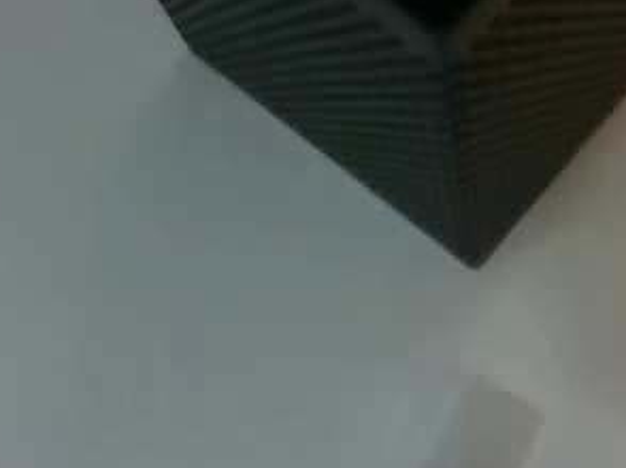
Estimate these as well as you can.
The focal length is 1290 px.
What is the Euclidean distance between the spot at pixel x=488, y=366 and the spot at pixel x=218, y=456? I need it in inches. Roughly is fine. Format: JSON
Answer: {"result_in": 2}
How much distance separates the camera from the spot at pixel x=597, y=166? I need it in inches. Roughly is fine. Format: JSON
Answer: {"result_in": 9}
Let me know the depth of the spot at pixel x=488, y=366. I need it in inches. Roughly is fine. Format: JSON
Answer: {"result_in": 9}
distance from the spot at pixel x=26, y=309 to the spot at pixel x=605, y=109? I need it in inches. Roughly is fine. Format: JSON
Answer: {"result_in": 4}
Give the depth of the spot at pixel x=388, y=386 relative to the camera. I need it in inches. Roughly is fine. Format: JSON
Answer: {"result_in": 9}
Are the camera and the spot at pixel x=118, y=88 separated by more than 7 inches? Format: JSON
Answer: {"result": true}
how far the spot at pixel x=388, y=386 from the spot at pixel x=118, y=88
I need it in inches. Roughly is fine. Format: JSON
Answer: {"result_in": 3}
Would you say the spot at pixel x=218, y=456 lies more than 6 inches from where the camera is? Format: JSON
Answer: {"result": true}
